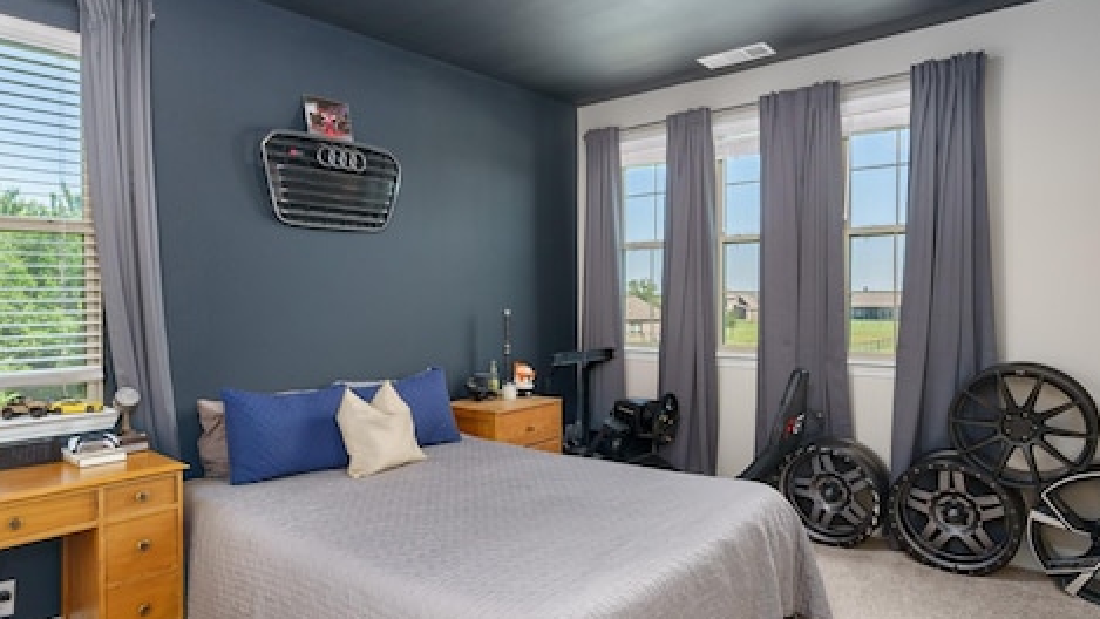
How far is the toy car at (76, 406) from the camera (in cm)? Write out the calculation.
Edge pixels: (48, 408), (103, 405)
True size ≈ 21.5 cm
Size in pixels = √((103 − 48)² + (408 − 405)²) = 55 px
Focal length ≈ 700 px
Depth = focal length × true size / size in pixels = 700 × 21.5 / 55 = 273.6 cm
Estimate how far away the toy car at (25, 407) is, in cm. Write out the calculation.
Edge pixels: (0, 409), (50, 406)
True size ≈ 18.8 cm
Size in pixels = √((50 − 0)² + (409 − 406)²) = 50 px
Depth = focal length × true size / size in pixels = 700 × 18.8 / 50 = 263.2 cm
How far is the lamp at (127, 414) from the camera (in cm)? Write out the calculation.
Edge pixels: (124, 385), (132, 445)
True size ≈ 23.5 cm
Size in pixels = √((132 − 124)² + (445 − 385)²) = 61 px
Depth = focal length × true size / size in pixels = 700 × 23.5 / 61 = 269.7 cm
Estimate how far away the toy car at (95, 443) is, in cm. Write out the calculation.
Edge pixels: (63, 448), (119, 443)
True size ≈ 20.3 cm
Size in pixels = √((119 − 63)² + (448 − 443)²) = 56 px
Depth = focal length × true size / size in pixels = 700 × 20.3 / 56 = 253.8 cm
